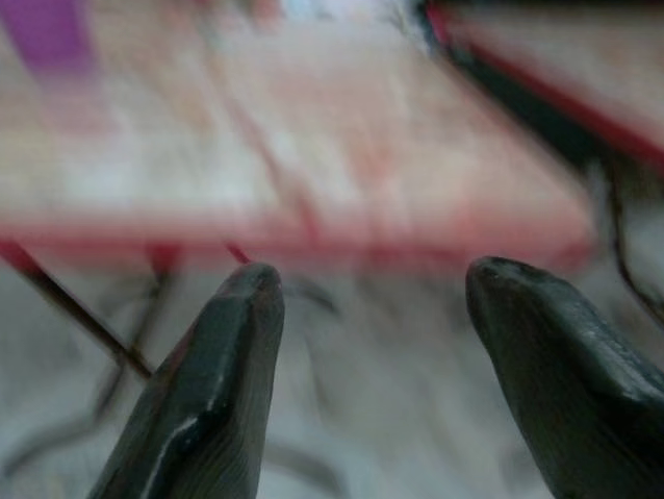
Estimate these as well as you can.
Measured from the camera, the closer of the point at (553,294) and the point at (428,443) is the point at (553,294).
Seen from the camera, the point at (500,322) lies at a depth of 86 millimetres.
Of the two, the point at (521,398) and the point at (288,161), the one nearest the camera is the point at (521,398).
